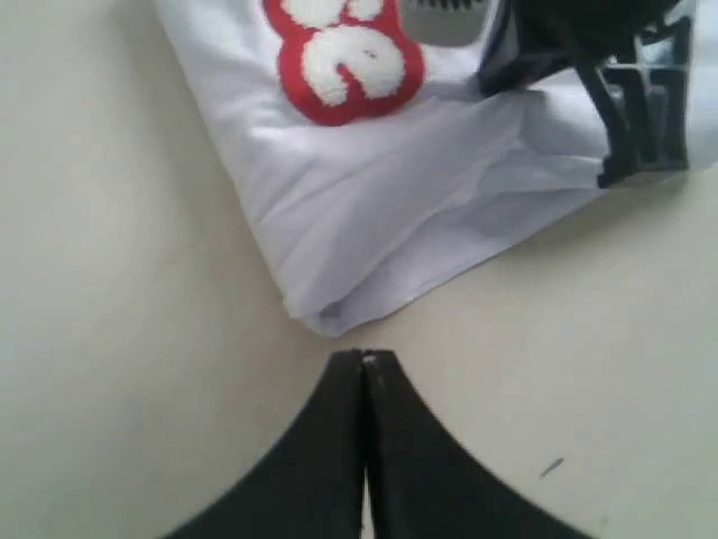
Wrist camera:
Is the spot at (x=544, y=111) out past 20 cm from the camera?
Yep.
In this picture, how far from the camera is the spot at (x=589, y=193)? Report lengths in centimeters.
28.5 cm.
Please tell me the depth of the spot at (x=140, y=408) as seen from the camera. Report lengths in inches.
10.3 in.
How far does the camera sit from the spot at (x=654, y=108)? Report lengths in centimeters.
22.8 cm.
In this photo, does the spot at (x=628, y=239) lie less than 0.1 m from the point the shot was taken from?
Nope.
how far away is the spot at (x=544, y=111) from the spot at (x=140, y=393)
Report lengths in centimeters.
24.0 cm.
